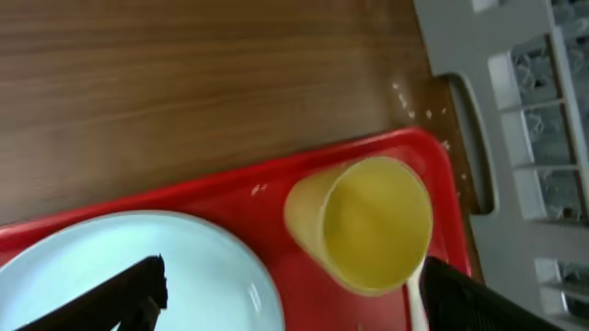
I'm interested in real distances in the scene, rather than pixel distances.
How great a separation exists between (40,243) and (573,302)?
40.6cm

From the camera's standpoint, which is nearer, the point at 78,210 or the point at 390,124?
the point at 78,210

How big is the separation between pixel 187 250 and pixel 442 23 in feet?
0.969

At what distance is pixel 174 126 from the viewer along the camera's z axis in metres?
0.208

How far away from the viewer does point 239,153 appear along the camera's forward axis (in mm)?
225

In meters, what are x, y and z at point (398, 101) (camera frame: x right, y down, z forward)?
(0.099, -0.062, 0.284)

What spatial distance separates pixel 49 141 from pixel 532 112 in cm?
35.1

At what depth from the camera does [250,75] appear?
0.230m

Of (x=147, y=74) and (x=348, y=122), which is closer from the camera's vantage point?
(x=147, y=74)

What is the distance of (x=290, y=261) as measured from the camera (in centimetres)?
23.6

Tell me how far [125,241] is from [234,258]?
6.9 cm

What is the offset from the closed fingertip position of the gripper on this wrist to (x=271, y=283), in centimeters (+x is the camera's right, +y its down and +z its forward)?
(-1.5, 4.8, 11.1)

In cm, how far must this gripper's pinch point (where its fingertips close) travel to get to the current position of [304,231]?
8.9

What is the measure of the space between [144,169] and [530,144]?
30.5 centimetres

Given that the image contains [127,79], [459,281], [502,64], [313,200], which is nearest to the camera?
[459,281]

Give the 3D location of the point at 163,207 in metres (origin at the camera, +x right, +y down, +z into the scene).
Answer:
(-0.087, 0.027, 0.197)

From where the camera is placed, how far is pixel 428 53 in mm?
298

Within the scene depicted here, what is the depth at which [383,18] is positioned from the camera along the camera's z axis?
279 mm

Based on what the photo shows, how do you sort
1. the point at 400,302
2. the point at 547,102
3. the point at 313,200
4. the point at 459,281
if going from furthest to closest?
1. the point at 400,302
2. the point at 547,102
3. the point at 313,200
4. the point at 459,281

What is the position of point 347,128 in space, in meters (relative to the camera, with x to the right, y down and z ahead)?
(0.046, -0.034, 0.262)

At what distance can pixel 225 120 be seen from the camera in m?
0.222

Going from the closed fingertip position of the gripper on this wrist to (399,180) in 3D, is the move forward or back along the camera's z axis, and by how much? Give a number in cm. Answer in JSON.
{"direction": "forward", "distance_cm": 8.7}

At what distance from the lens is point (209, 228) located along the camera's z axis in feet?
0.631

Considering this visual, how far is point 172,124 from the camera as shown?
208 millimetres

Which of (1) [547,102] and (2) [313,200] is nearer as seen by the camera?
(2) [313,200]

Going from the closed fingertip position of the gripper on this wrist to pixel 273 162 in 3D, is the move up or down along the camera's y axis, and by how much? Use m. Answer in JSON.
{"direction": "up", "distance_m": 0.037}

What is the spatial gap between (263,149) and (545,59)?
22.3 cm
